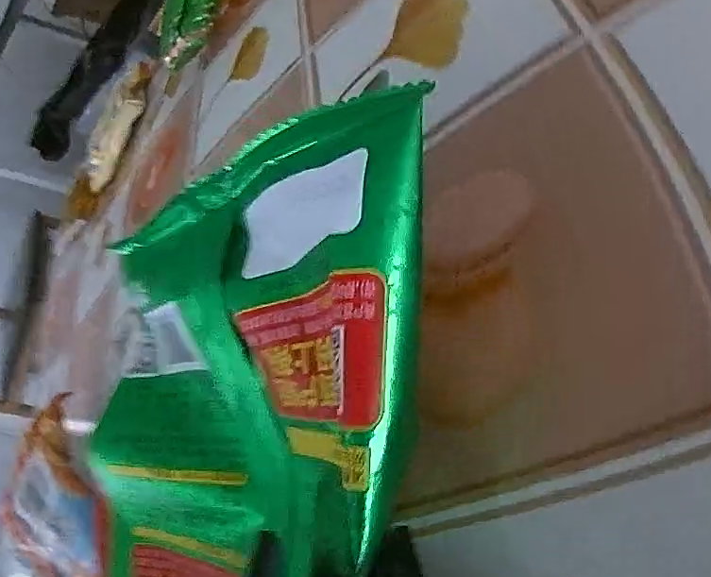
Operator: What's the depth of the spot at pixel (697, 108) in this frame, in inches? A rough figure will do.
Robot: Roughly 4 in.
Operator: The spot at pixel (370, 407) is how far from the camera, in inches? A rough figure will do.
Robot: The spot at pixel (370, 407) sits about 4 in away.
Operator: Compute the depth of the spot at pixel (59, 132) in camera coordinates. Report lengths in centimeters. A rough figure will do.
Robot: The depth is 136 cm.
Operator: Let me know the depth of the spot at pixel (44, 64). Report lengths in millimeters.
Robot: Estimated at 1901 mm.
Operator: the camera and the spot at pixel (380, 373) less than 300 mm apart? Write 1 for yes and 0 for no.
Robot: 1
